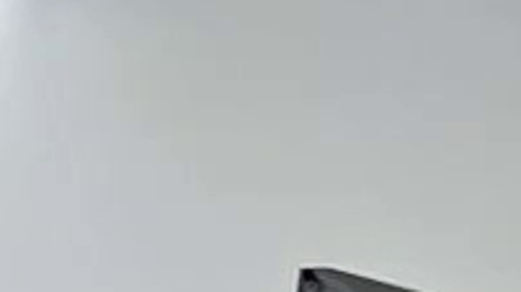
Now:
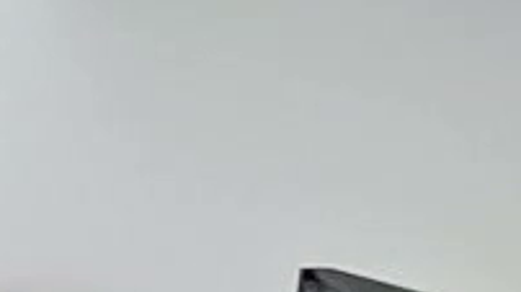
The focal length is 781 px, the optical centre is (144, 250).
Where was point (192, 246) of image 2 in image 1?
out of view
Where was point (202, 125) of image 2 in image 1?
[264, 242]
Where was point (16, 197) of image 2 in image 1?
out of view
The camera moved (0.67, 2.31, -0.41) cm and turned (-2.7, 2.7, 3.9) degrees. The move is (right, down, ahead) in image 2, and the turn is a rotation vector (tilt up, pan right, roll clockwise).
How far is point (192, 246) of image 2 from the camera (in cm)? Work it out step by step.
Match in image 1: out of view, so can't triangulate
Depth: about 20.0 cm
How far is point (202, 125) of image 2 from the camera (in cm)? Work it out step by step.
Match in image 1: (264, 242)
Lens distortion: small
Corrected for the turn = (264, 242) rotated by (2.7, -2.7, -3.9) degrees = (225, 198)
Disparity in y = 198 - 125 = 73 px
Pixels from centre = 198 - 250 = -52 px
Depth = (focal length * move down - pixels from centre * move ahead) / disparity = (781 * 2.31 - (-52) * (-0.41)) / 73 = (1804.11 - 21.32) / 73 = 1782.79 / 73 = 24.4 cm
